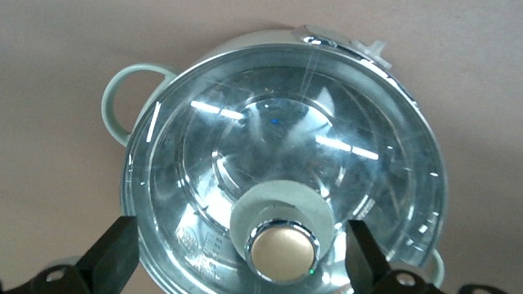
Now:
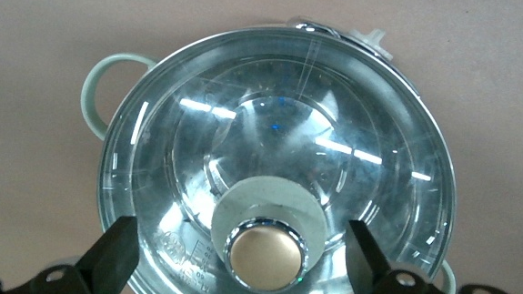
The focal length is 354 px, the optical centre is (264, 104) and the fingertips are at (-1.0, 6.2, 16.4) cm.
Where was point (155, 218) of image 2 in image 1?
[171, 213]
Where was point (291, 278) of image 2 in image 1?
[305, 271]
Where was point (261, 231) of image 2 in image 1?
[278, 230]
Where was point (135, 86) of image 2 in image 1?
[155, 95]
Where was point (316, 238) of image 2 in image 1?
[325, 234]
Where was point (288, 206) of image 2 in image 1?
[301, 207]
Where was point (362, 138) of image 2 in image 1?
[359, 136]
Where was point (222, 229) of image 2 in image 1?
[241, 229]
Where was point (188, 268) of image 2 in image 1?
[202, 259]
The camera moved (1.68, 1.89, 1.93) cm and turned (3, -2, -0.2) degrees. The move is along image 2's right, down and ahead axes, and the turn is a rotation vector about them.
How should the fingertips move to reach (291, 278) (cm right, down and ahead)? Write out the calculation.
In image 1: (305, 271)
Lens distortion: small
Without the rotation = (305, 271) rotated by (-3, 2, 0.2) degrees = (318, 295)
Shift in x = 318 - 291 = 27 px
Pixels from centre = 318 - 264 = 54 px
Depth = (focal length * move right - pixels from centre * move ahead) / shift = (354 * 1.68 - 54 * 1.93) / 27 = (594.72 - 104.22) / 27 = 490.5 / 27 = 18.2 cm
Right of the camera = (x - centre x) * depth / focal length = (291 - 264) * 18.2 / 354 = 1.4 cm
Down from the camera = (y - centre y) * depth / focal length = (278 - 104) * 18.2 / 354 = 8.9 cm
From the fingertips = (right, down, depth) - fingertips = (1.4, 8.9, 18.2) - (-1.0, 6.2, 16.4) = (2.4, 2.7, 1.8) cm
Would closing now pinch that exact spot? no
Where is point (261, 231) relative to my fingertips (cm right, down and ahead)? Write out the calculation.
In image 1: (278, 230)
Lens distortion: small
Without the rotation = (278, 230) rotated by (-3, 2, 0.2) degrees = (290, 252)
Shift in x = 290 - 261 = 29 px
Pixels from centre = 290 - 264 = 26 px
Depth = (focal length * move right - pixels from centre * move ahead) / shift = (354 * 1.68 - 26 * 1.93) / 29 = (594.72 - 50.18) / 29 = 544.54 / 29 = 18.8 cm
Right of the camera = (x - centre x) * depth / focal length = (261 - 264) * 18.8 / 354 = -0.2 cm
Down from the camera = (y - centre y) * depth / focal length = (231 - 104) * 18.8 / 354 = 6.7 cm
From the fingertips = (right, down, depth) - fingertips = (-0.2, 6.7, 18.8) - (-1.0, 6.2, 16.4) = (0.8, 0.5, 2.4) cm
Would closing now pinch that exact spot? no
